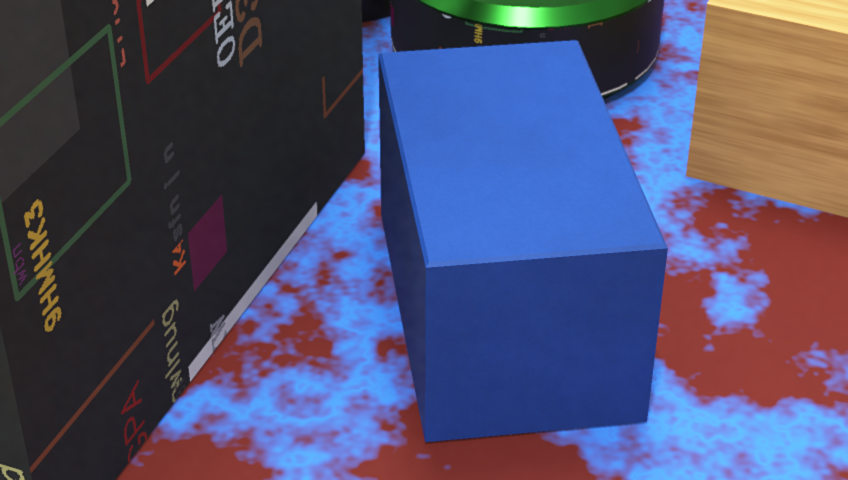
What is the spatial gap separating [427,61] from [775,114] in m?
0.098

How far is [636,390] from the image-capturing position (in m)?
0.351

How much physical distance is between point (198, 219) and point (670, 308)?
0.122 meters

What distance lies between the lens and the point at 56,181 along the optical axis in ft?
0.955

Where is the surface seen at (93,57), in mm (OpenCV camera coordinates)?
(-62, -34, 294)

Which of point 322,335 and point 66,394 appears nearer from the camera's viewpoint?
point 66,394

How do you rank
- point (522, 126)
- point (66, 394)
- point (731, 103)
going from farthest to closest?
point (731, 103)
point (522, 126)
point (66, 394)

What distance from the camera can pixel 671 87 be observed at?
47.8cm

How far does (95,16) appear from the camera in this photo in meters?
0.291

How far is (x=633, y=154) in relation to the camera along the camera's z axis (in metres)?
0.448

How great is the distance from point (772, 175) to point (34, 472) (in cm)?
21.9

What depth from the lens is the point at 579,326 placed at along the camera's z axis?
0.338m

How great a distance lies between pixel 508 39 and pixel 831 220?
10.4cm

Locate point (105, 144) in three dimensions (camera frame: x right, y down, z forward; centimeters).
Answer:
(-6.2, -1.9, 30.5)

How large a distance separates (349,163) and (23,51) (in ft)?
0.568

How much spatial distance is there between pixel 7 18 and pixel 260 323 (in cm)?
13.9

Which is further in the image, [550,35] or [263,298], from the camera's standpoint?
[550,35]

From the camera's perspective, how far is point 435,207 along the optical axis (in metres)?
0.338

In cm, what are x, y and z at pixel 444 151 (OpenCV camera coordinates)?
(0.5, -2.0, 35.6)

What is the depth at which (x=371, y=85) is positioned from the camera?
479mm

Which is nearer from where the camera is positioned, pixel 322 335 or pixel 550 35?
pixel 322 335

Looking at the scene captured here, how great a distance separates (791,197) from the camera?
42.8 cm

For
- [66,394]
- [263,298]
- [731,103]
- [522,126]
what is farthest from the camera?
[731,103]
